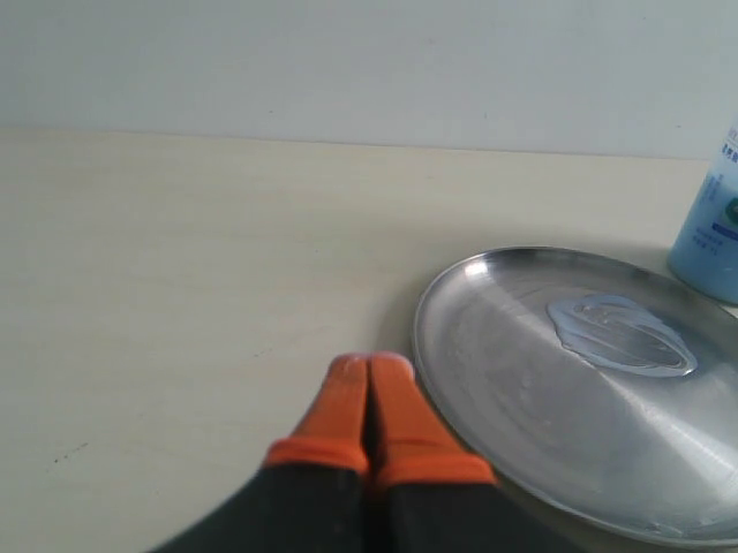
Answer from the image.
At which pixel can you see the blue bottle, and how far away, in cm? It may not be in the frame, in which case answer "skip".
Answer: (709, 236), 46.2 cm
